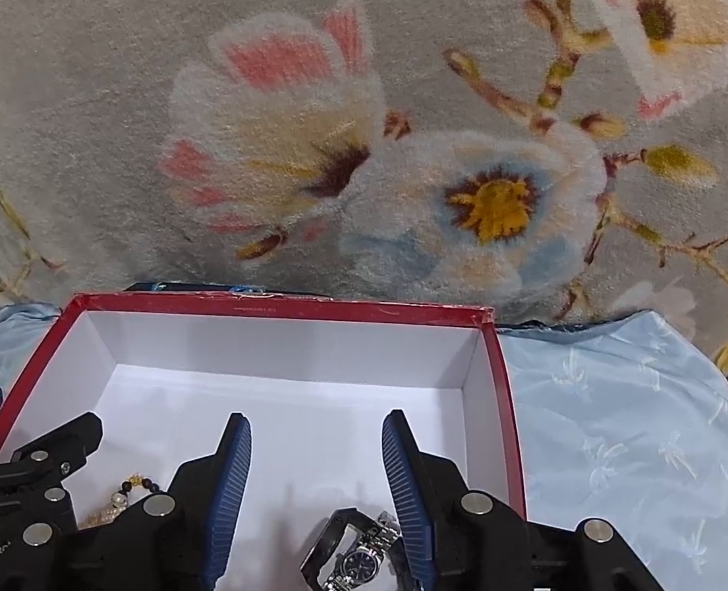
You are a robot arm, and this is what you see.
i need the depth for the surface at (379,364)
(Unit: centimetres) Roughly 31.3 cm
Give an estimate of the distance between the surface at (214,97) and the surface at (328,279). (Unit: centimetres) Roughly 19.4 cm
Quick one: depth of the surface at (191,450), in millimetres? Roughly 284 mm
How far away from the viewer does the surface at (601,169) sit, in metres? Roughly 0.266 m
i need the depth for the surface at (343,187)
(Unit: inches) Roughly 12.2 in
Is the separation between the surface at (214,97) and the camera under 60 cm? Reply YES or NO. YES
